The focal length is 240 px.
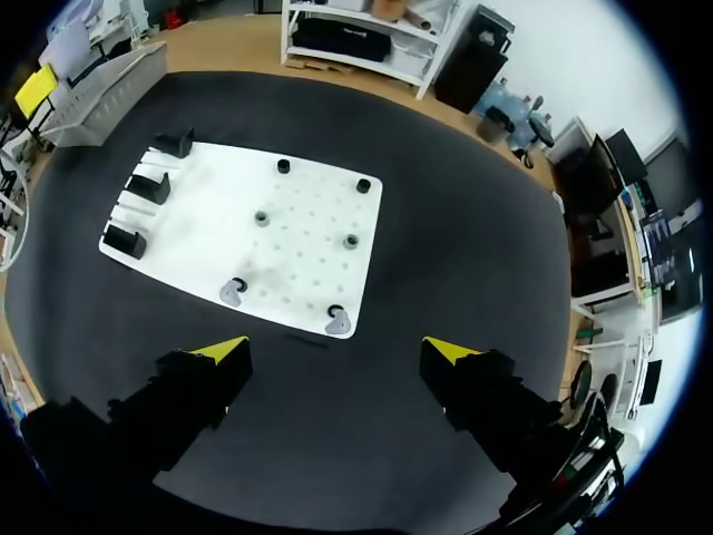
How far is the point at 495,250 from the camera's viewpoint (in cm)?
24.4

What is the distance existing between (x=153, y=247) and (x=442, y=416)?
1.074 feet

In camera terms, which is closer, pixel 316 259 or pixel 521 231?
pixel 316 259

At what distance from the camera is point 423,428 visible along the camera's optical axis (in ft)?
0.571

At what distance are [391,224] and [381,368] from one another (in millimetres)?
135

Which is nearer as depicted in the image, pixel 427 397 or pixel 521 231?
pixel 427 397

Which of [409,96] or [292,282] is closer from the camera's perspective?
[292,282]

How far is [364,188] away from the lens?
0.715ft

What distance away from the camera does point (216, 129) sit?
23.0 centimetres

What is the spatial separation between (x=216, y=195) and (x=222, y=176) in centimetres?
2.3

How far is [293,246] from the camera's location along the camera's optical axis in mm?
198

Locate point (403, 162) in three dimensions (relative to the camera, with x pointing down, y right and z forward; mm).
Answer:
(-115, 72, 256)

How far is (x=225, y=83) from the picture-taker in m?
0.261

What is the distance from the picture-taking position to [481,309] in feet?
0.718

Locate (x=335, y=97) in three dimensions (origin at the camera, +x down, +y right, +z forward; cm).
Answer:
(-22.8, -1.0, 27.6)

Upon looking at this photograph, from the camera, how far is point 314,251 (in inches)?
7.90

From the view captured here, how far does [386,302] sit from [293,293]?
80mm
